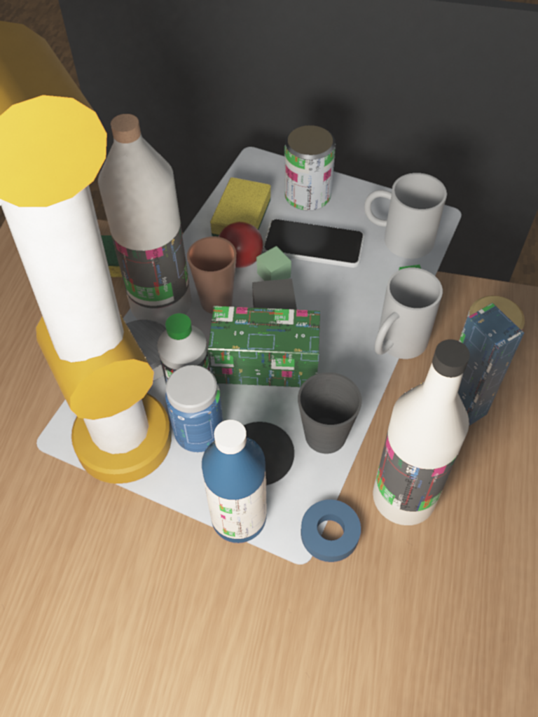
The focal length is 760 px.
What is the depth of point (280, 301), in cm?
100.9
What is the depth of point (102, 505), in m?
0.907
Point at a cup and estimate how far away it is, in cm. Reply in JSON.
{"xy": [213, 260], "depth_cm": 104.5}
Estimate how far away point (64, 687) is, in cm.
79.3
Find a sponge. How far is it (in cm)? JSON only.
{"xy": [241, 204], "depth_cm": 114.4}
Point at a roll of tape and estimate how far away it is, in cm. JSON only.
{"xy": [322, 545], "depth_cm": 85.5}
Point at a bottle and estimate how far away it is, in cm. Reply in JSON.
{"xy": [144, 224], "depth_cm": 89.2}
